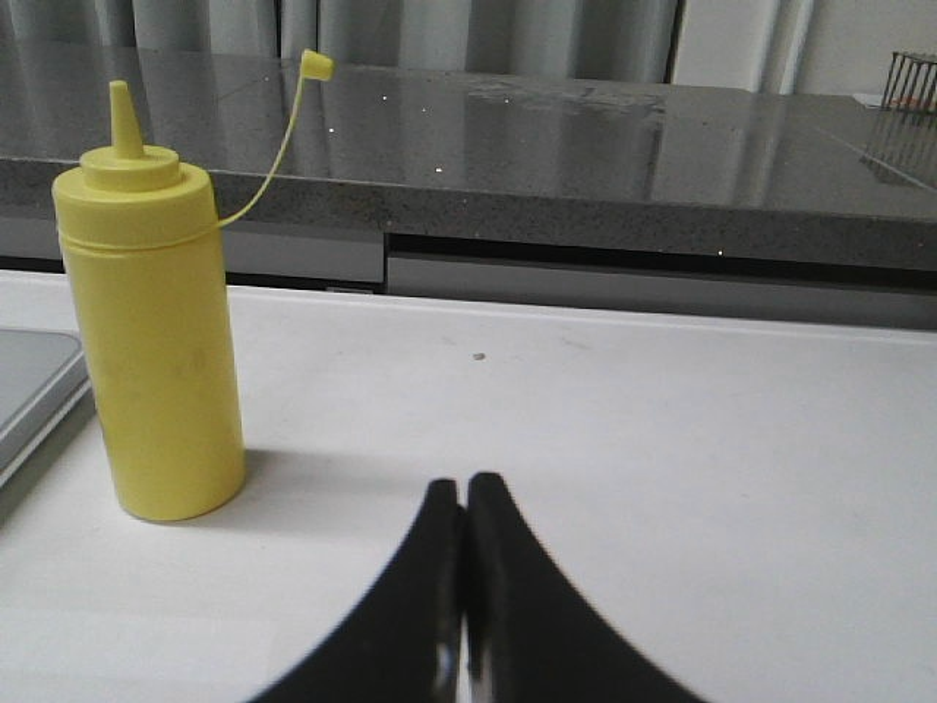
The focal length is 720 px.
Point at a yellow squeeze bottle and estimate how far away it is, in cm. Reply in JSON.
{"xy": [135, 208], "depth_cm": 28.1}
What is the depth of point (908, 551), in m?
0.362
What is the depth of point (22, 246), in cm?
59.7
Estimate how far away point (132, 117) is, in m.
0.292
